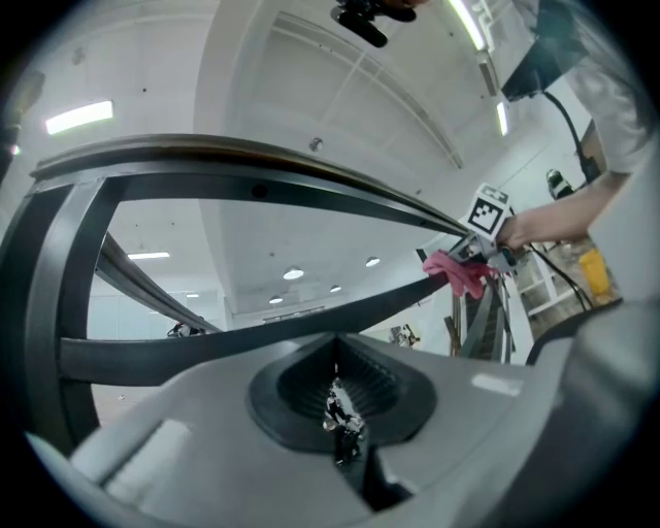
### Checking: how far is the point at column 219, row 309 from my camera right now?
about 10.8 feet

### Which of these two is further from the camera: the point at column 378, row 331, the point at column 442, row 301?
the point at column 378, row 331

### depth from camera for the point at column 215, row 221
about 5.0 feet

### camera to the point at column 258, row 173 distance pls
about 0.6 feet

